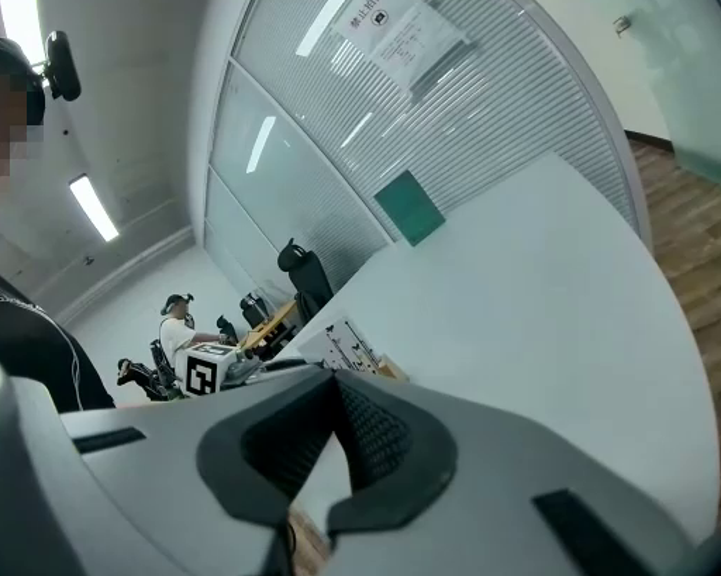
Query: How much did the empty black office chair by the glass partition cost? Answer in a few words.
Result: Can't tell from the photo.
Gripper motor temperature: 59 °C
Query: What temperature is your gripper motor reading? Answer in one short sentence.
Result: My gripper motor is reading 59 °C.
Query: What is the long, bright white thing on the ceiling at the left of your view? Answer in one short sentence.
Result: It is a ceiling light.
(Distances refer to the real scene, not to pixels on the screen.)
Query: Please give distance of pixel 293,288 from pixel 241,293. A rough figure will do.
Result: About 7 feet, straight-line.
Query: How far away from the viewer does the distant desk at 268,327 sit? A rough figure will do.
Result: Approximately 6 feet.
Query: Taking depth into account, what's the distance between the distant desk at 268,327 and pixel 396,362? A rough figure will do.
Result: My estimate is 6 feet.
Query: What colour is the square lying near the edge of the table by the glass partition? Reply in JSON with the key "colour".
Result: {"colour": "green"}
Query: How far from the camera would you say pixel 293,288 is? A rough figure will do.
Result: Depth: 8 feet.
